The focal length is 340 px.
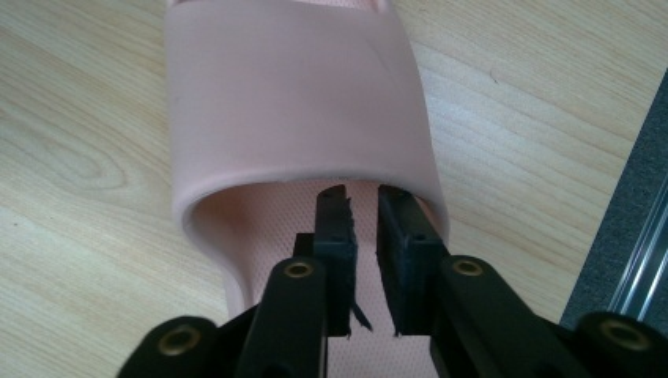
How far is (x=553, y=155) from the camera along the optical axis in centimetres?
17.0

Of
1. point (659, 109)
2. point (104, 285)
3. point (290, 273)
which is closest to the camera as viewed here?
point (290, 273)

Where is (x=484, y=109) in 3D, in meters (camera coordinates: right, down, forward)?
(0.076, -0.040, 0.171)

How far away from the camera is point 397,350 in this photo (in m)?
0.160

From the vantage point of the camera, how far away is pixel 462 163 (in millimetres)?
168

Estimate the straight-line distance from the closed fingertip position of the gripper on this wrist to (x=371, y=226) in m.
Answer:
0.053

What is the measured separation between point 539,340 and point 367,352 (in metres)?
0.120

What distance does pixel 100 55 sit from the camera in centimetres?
16.9

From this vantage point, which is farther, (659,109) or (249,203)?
(659,109)

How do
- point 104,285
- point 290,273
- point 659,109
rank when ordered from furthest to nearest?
1. point 659,109
2. point 104,285
3. point 290,273

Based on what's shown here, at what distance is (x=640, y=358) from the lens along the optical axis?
0.051 metres

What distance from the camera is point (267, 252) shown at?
0.527 feet

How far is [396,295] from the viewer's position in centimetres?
8.1

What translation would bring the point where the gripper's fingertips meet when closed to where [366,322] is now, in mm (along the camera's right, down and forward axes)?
(7, 56, 48)

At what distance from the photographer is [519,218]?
0.547ft

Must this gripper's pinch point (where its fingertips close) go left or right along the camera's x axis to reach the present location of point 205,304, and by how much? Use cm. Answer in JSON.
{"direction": "left", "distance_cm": 6.9}

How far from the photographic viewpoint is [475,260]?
2.94 inches

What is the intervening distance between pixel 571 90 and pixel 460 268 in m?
0.152

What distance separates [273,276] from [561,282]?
0.157 meters

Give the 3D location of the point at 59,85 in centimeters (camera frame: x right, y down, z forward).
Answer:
(-13.5, -5.1, 16.8)

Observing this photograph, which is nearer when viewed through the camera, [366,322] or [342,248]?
[342,248]

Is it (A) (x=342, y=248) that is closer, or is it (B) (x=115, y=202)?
(A) (x=342, y=248)

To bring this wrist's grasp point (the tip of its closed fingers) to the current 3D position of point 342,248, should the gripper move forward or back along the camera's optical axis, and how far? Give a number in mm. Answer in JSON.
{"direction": "back", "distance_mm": 35}

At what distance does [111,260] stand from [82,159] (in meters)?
0.051

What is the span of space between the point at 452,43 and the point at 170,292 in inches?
7.26

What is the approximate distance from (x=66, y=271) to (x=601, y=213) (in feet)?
0.850

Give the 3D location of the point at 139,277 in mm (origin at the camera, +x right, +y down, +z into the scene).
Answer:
(-91, 42, 160)
